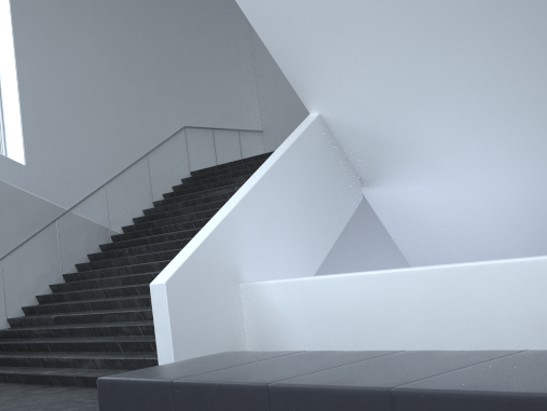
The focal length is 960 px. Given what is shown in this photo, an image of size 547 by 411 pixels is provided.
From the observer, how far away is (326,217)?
16178 millimetres

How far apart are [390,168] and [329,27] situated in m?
3.89

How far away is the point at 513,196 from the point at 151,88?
9699 millimetres

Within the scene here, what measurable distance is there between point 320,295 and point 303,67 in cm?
487

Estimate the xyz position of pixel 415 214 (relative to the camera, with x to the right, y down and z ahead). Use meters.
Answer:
(2.66, 0.15, 18.12)

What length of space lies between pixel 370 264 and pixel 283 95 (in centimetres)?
513

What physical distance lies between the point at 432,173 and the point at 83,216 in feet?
24.5

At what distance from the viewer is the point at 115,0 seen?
21.4m

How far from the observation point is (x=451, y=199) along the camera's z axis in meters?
16.7

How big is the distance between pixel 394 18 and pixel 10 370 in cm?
783

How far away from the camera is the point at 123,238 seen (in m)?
19.9

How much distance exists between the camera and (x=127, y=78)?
70.1 feet

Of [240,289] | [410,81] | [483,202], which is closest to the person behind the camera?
[240,289]

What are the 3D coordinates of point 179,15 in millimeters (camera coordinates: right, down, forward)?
(-2317, -4686, 23296)

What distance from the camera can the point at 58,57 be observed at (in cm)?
1961

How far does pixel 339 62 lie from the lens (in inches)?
574

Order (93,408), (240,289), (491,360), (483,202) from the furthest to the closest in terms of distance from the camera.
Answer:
(483,202)
(240,289)
(93,408)
(491,360)

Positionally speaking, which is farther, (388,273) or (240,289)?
(240,289)

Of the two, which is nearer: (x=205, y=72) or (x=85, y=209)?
(x=85, y=209)

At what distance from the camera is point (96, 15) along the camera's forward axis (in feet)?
68.1

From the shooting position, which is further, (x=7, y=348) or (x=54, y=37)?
(x=54, y=37)

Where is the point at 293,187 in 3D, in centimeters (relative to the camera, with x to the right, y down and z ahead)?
(32, -29, 1511)

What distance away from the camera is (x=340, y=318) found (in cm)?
1155
